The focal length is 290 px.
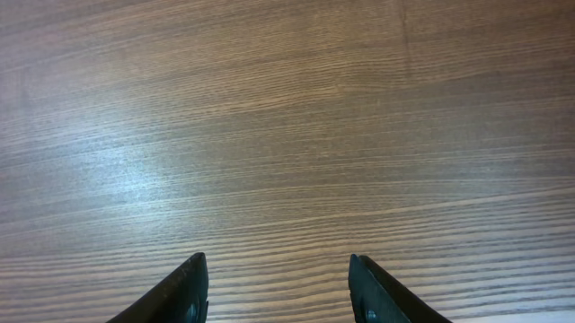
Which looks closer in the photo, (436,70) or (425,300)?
(425,300)

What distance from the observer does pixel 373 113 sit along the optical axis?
0.968 ft

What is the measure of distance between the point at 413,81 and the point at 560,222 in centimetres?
18.5

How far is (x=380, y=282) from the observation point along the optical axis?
7.1 centimetres

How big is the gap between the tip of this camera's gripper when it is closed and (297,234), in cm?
19.9

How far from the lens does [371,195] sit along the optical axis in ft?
0.938

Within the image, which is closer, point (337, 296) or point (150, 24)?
point (337, 296)

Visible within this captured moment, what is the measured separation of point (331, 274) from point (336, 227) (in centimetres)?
4.6

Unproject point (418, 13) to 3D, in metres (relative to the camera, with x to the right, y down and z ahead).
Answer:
(0.139, -0.154, 0.302)

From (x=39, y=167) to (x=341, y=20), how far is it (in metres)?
0.378

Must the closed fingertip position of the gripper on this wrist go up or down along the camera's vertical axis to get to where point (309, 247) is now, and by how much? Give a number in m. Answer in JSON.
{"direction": "down", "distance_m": 0.050}

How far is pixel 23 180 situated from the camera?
0.330 m

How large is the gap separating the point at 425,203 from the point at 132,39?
366 millimetres

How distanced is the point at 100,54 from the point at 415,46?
1.160 feet

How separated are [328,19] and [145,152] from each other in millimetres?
246

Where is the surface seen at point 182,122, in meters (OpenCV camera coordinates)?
(-0.111, -0.042, 0.317)

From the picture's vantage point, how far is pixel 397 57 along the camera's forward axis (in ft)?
0.981

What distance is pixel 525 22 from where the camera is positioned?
28.9 centimetres

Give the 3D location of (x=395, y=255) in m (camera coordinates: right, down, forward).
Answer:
(0.106, 0.090, 0.277)

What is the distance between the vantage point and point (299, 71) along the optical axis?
12.16 inches

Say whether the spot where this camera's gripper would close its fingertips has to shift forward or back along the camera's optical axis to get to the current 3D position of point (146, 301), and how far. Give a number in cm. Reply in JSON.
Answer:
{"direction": "back", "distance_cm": 3.2}

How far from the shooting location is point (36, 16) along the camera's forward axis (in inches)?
13.99

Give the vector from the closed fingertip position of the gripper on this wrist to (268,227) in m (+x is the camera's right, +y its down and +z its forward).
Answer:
(-0.016, 0.032, 0.198)

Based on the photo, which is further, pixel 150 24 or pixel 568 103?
pixel 150 24

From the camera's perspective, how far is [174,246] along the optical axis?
30.2 centimetres
